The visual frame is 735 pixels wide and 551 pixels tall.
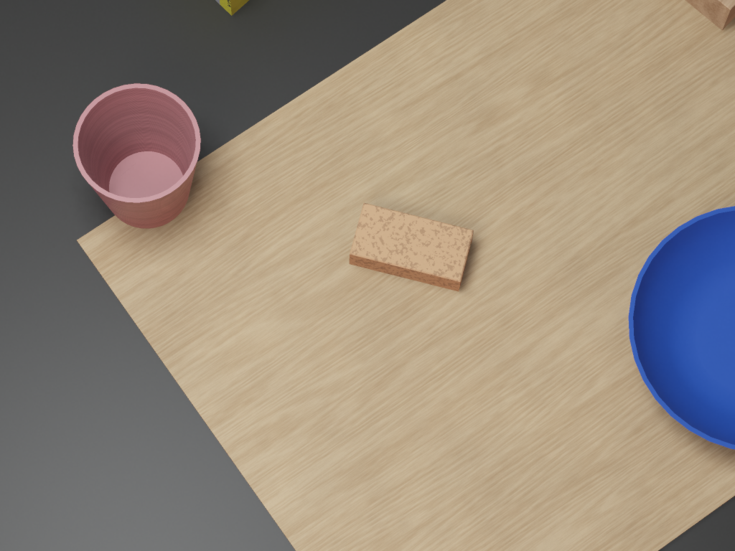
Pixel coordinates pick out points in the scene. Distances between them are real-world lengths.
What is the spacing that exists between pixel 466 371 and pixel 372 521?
11.6 cm

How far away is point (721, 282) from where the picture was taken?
4.942 ft

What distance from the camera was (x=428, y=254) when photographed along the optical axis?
58.66 inches

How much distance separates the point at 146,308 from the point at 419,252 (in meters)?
0.182

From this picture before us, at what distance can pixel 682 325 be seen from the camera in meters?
1.497

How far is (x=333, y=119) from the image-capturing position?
1.542m

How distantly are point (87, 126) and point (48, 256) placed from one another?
10.4 centimetres

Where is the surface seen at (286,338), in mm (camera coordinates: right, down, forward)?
(-53, 41, 1495)

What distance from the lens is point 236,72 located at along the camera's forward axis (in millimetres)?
1553

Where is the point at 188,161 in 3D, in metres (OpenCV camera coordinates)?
(-0.116, -0.074, 1.491)

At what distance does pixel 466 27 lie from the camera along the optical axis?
5.129 feet

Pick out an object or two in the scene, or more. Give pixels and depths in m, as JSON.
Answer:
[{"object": "cup", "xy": [138, 153], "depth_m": 1.528}]

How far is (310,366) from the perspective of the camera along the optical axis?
58.64 inches

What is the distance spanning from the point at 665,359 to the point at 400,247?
185 mm

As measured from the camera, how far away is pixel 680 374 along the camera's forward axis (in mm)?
1483
